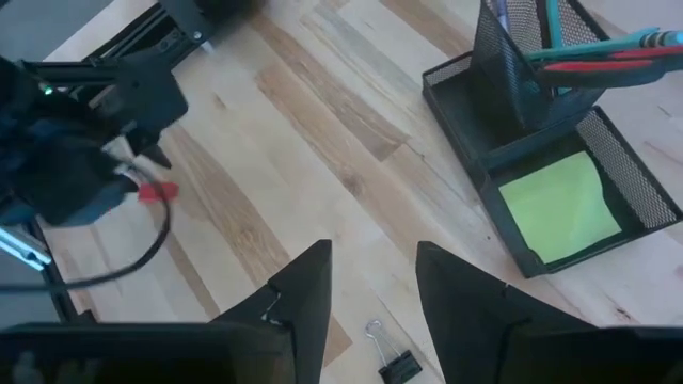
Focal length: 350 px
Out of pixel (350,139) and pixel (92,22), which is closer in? pixel (350,139)
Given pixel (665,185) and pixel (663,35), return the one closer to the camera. pixel (663,35)
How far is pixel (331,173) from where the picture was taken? 364 mm
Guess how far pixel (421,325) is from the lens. 306 mm
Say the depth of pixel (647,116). 311 mm
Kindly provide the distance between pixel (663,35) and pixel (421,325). 259 mm
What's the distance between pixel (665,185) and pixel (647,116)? 65 mm
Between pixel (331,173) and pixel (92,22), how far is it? 453 mm
